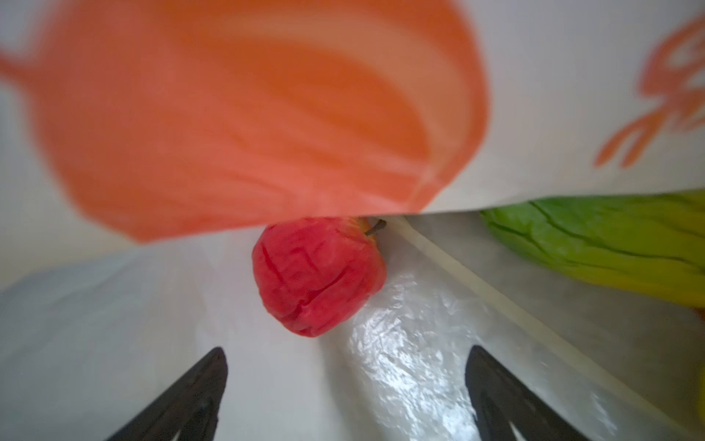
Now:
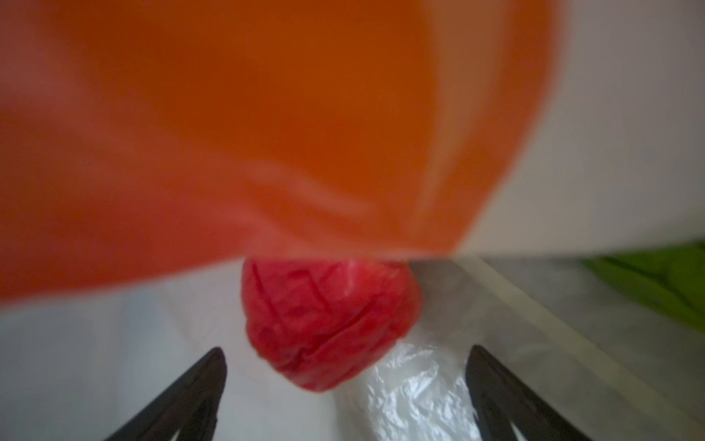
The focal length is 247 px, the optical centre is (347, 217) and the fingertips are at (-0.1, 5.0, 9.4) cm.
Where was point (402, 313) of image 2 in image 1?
[369, 274]
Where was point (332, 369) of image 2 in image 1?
[322, 316]
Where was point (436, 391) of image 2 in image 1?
[399, 341]
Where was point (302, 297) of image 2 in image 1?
[300, 265]
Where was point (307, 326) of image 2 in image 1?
[304, 285]
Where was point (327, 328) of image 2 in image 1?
[318, 285]
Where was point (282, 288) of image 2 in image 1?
[286, 261]
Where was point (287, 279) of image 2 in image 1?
[289, 254]
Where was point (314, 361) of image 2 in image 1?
[309, 311]
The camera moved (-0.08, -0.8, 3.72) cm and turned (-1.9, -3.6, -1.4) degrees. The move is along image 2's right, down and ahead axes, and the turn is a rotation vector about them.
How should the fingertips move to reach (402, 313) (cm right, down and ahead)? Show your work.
In image 1: (369, 274)
Lens distortion: small
With the camera's turn undone = (369, 274) rotated by (1.9, 3.6, 1.4) degrees = (383, 267)
Shift in y = 267 − 313 = -46 px
Pixels from centre = 267 − 217 = 50 px
Depth = (focal length × move down − pixels from centre × move ahead) ÷ shift = (247 × (-0.8) − 50 × 3.72) ÷ (-46) = (-197.6 − 186) ÷ (-46) = -383.6 ÷ (-46) = 8.3 cm
Right of the camera ≈ 1.9 cm
Down from the camera ≈ 3.0 cm
From the fingertips = (right, down, depth) − fingertips = (1.9, 3.0, 8.3) − (-0.1, 5.0, 9.4) = (2.0, -2.0, -1.1) cm
Between the fingers? no
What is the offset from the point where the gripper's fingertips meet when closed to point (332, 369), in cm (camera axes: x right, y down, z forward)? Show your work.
In image 1: (322, 316)
Lens distortion: small
With the camera's turn undone = (322, 316) rotated by (1.9, 3.6, 1.4) degrees = (336, 306)
Shift in y = 306 − 369 = -63 px
Pixels from centre = 306 − 217 = 89 px
Depth = (focal length × move down − pixels from centre × move ahead) ÷ shift = (247 × (-0.8) − 89 × 3.72) ÷ (-63) = (-197.6 − 331.08) ÷ (-63) = -528.68 ÷ (-63) = 8.4 cm
Right of the camera ≈ -0.5 cm
Down from the camera ≈ 4.8 cm
From the fingertips = (right, down, depth) − fingertips = (-0.5, 4.8, 8.4) − (-0.1, 5.0, 9.4) = (-0.4, -0.2, -1.0) cm
Between the fingers? yes
